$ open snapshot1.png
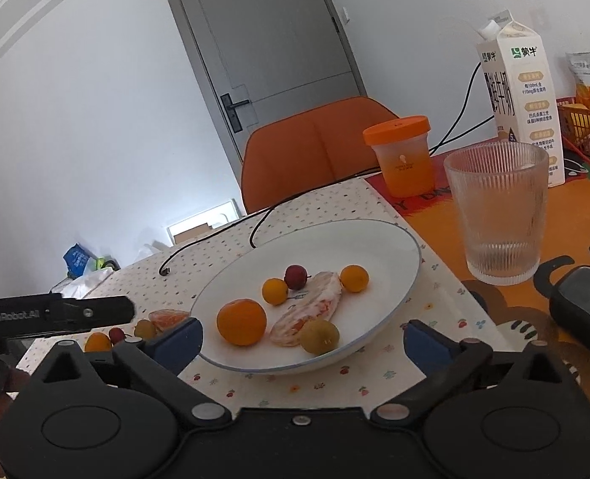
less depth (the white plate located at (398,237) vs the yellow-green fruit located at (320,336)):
yellow-green fruit
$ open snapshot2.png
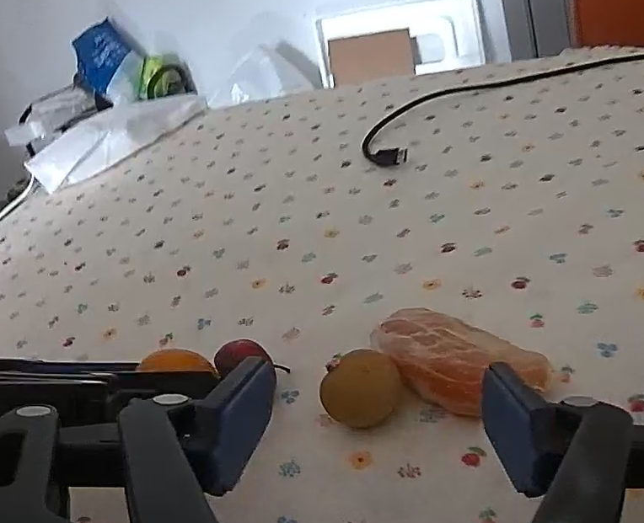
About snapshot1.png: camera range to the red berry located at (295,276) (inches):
12
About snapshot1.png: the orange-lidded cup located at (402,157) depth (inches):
16
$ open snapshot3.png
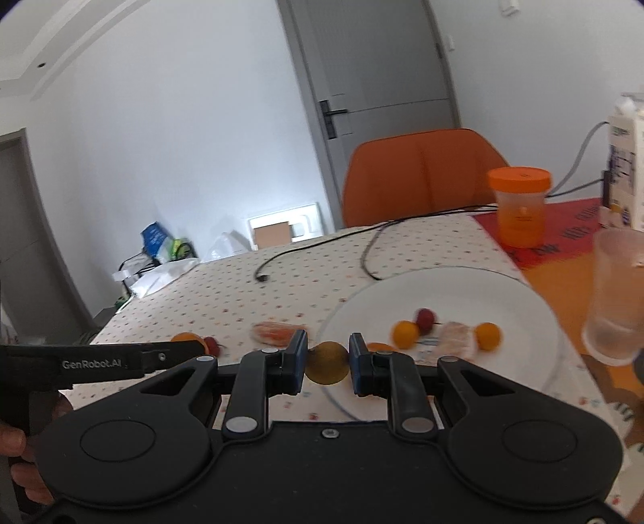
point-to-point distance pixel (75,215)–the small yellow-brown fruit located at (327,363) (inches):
115
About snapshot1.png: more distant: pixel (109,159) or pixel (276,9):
pixel (109,159)
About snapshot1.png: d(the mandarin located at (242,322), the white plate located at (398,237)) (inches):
6
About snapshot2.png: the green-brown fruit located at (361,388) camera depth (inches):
8
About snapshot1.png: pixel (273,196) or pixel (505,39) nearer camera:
pixel (505,39)
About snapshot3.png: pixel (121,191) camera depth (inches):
72
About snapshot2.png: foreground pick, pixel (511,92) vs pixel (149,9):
pixel (511,92)
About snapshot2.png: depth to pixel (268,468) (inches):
8
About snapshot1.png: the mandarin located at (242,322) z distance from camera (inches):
10
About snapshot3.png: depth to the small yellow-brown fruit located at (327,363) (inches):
5
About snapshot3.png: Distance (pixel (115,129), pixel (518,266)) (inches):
96
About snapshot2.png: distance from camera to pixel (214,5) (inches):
71
